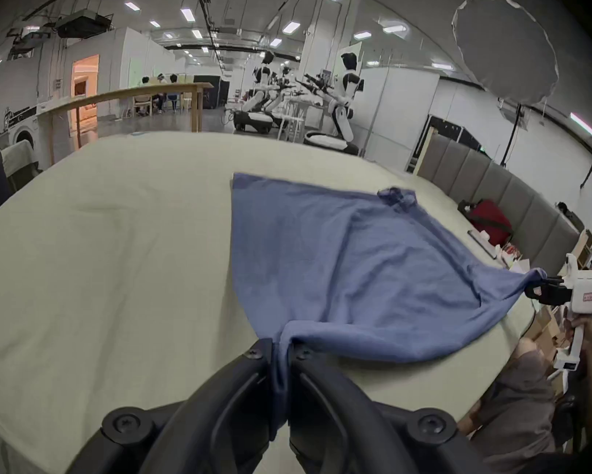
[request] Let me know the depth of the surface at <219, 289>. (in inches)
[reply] 8.3 inches
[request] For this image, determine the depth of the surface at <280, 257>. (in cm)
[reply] 27.2 centimeters
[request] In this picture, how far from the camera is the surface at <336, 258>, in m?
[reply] 0.290 meters
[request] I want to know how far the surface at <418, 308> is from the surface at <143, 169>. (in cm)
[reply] 65.6 centimeters
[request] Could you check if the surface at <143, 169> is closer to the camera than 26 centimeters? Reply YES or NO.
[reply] NO
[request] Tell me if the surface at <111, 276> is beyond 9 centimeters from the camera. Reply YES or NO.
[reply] YES
